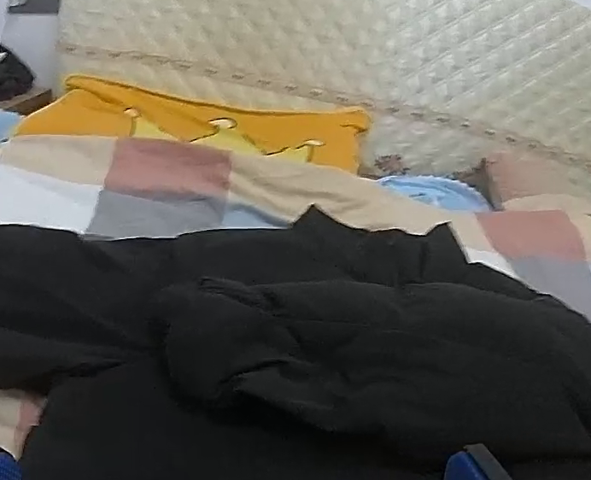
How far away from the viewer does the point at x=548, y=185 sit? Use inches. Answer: Approx. 38.6 in
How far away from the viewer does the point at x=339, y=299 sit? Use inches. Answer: Approx. 15.5 in
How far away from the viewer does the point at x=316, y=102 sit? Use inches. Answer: Approx. 41.9 in
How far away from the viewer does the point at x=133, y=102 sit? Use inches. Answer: Approx. 36.2 in
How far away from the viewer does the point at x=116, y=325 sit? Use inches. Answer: Approx. 15.4 in
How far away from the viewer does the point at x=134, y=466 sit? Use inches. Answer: Approx. 11.0 in
